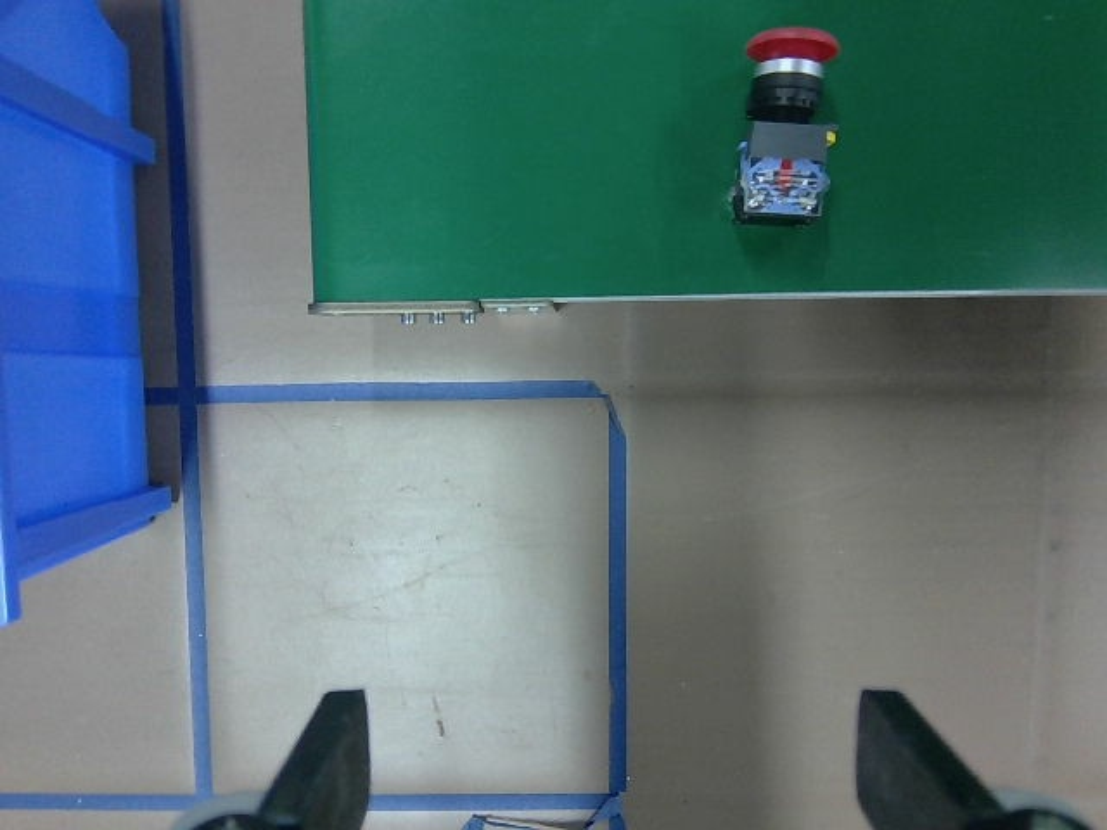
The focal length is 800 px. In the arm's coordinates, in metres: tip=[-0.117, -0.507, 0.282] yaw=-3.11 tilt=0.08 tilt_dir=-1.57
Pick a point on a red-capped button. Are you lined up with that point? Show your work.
Red-capped button: at (793, 42)
Where the gripper would land: (583, 503)
Gap right in the picture ≈ 0.092 m
Gap up in the picture ≈ 0.210 m
Picture right, in the arm's axes = (cos(yaw), sin(yaw)) = (cos(-3.11), sin(-3.11)) = (-1.000, -0.032)
Picture up, in the arm's axes = (-sin(yaw), cos(yaw)) = (0.032, -1.000)
Move = gap right · picture right + gap up · picture up = 0.092 · (-1.000, -0.032) + 0.210 · (0.032, -1.000) = (-0.085, -0.213) m
New position = tip + move = (-0.117, -0.507) + (-0.085, -0.213) = (-0.202, -0.720) m
Distance to move = √((-0.085)² + (-0.213)²) = 0.229 m
Lined up (within 0.02 m)? 0.229 ≥ 0.02, so no
